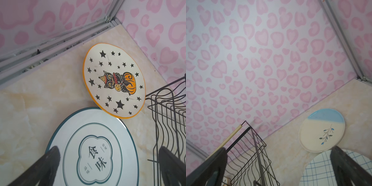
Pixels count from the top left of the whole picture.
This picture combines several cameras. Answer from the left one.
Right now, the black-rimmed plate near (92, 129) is 16 cm from the gripper tips.
